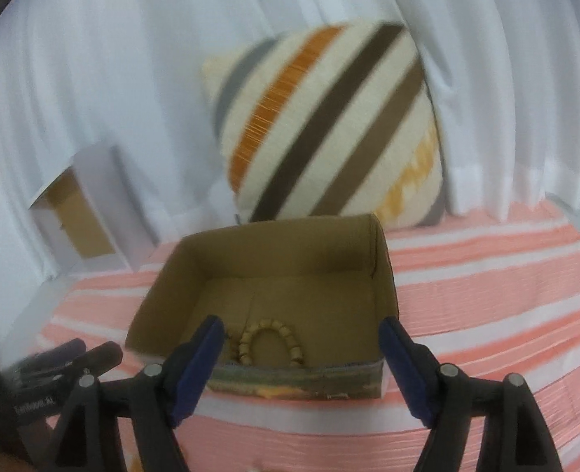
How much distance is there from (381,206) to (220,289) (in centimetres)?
28.9

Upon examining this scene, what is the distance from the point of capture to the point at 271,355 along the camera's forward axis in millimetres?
268

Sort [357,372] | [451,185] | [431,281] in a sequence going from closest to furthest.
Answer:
[357,372] → [431,281] → [451,185]

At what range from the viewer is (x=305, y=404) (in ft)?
0.69

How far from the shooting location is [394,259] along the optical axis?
356mm

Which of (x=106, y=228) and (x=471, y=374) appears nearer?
(x=471, y=374)

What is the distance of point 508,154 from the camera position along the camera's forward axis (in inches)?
11.42

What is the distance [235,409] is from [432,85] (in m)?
0.53

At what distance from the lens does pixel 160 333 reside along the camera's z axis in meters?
0.28

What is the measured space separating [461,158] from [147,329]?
55.1 centimetres

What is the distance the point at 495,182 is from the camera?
1.100 feet

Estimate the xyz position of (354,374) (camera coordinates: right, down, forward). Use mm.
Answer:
(47, 102, 163)

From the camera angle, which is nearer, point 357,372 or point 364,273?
point 357,372

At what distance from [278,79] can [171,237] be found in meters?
0.45

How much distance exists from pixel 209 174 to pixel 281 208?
0.18 meters

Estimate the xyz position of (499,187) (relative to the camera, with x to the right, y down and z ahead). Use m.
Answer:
(0.371, -0.093, 0.330)

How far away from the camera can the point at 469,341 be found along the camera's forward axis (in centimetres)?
21.0

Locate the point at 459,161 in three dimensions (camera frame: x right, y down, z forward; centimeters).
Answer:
(29.5, -13.5, 35.6)

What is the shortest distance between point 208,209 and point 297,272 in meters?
0.25

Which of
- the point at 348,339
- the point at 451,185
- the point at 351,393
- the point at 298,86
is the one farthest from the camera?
the point at 451,185

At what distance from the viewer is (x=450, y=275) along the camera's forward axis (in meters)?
0.30

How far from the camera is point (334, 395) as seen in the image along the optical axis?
19.3 cm

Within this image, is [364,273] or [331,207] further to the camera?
[331,207]
